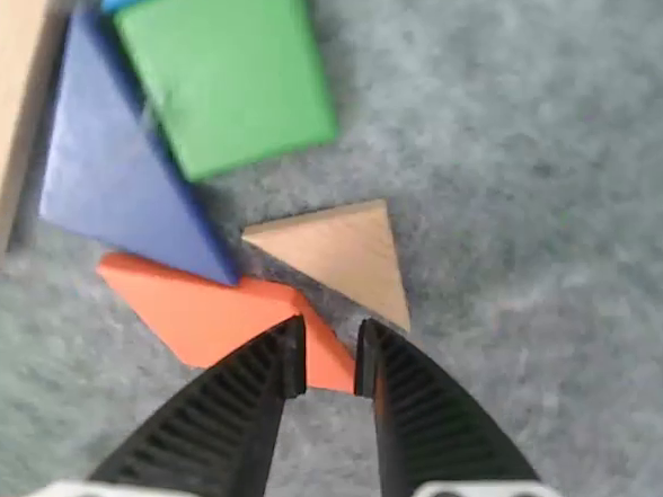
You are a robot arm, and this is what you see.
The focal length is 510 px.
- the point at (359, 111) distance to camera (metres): 0.11
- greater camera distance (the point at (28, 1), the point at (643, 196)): point at (643, 196)
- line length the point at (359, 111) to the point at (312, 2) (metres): 0.02
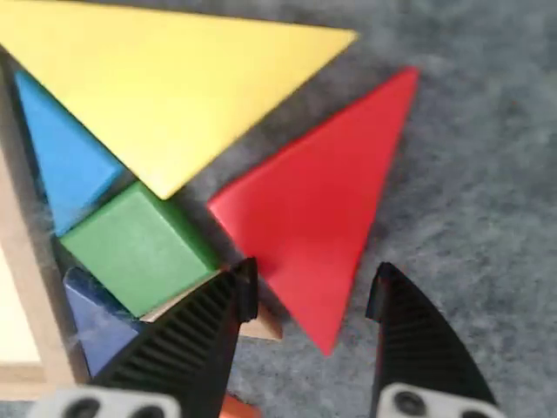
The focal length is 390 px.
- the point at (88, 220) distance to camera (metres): 0.12
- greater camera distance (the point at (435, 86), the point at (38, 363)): point at (38, 363)
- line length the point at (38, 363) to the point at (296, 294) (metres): 0.10
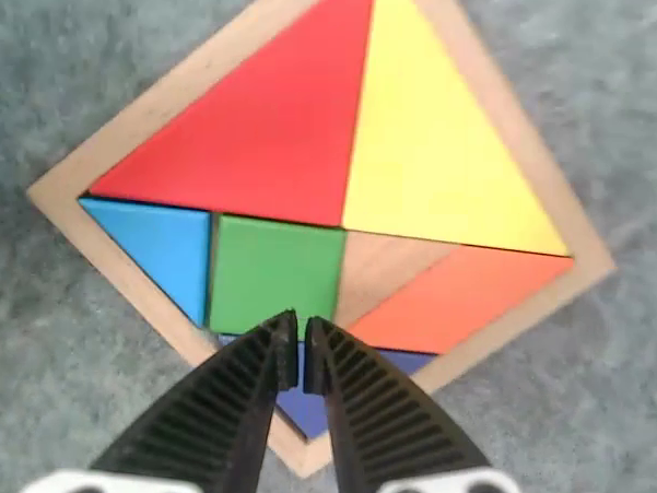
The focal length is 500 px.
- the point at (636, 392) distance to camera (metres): 0.17
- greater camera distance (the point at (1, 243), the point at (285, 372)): point at (1, 243)
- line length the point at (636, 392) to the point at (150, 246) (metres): 0.17
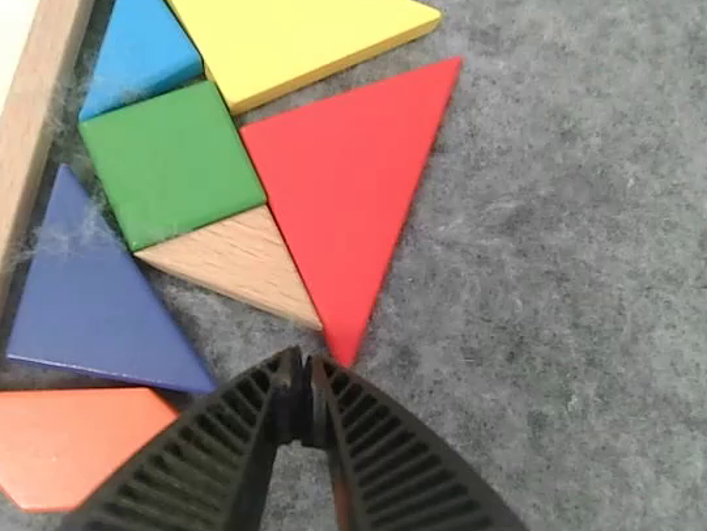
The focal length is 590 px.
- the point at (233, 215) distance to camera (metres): 0.14
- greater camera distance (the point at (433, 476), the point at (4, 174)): point at (4, 174)
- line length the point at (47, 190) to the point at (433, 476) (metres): 0.11
